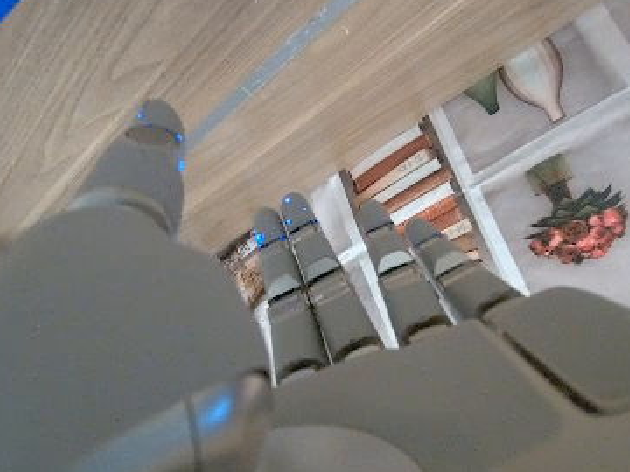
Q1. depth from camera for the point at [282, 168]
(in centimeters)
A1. Approximately 52.5 centimeters.

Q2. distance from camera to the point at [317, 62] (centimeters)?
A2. Approximately 35.6 centimeters.

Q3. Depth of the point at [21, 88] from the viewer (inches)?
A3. Approximately 10.7 inches.

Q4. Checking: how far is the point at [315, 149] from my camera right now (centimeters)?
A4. Approximately 50.9 centimeters.

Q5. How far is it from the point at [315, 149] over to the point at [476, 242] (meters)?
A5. Approximately 0.231 meters.

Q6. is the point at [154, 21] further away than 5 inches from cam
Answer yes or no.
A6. Yes.

